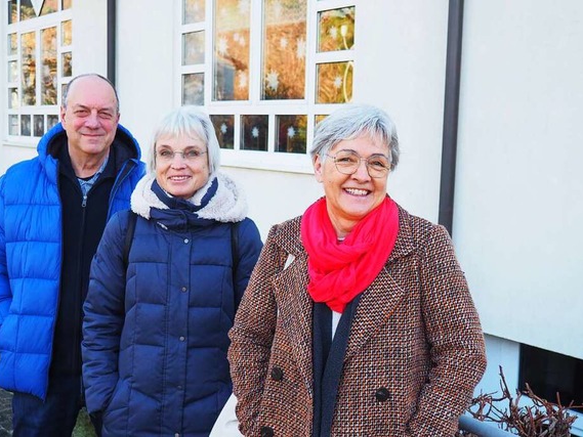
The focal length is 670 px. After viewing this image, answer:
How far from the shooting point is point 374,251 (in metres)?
1.91

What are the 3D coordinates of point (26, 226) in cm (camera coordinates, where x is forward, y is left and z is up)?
(287, 115, -4)

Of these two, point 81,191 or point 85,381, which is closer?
point 85,381

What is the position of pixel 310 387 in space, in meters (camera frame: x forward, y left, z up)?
(1.92, -0.06, -0.49)

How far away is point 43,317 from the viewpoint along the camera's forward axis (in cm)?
287

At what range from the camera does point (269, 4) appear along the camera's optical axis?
597cm

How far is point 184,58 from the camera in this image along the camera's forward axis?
6.74m

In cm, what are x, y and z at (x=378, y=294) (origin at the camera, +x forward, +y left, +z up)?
(190, -25, -22)

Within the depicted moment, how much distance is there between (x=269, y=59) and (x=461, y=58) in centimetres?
232

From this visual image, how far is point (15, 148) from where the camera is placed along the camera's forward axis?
9982 mm

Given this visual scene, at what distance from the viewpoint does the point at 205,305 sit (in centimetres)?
241

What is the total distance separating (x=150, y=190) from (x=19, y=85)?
28.6 ft

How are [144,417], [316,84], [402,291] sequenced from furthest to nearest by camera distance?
[316,84] > [144,417] > [402,291]

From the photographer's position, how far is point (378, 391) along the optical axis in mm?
1881

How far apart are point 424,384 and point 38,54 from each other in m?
8.94

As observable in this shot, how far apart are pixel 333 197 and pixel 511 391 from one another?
2790 mm

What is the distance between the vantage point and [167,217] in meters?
2.43

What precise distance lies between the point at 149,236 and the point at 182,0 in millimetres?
4832

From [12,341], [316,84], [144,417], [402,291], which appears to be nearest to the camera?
[402,291]

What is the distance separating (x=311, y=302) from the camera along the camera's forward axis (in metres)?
1.98

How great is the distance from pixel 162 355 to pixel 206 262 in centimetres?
37

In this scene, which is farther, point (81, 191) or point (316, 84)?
point (316, 84)

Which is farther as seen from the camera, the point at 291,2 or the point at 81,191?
the point at 291,2
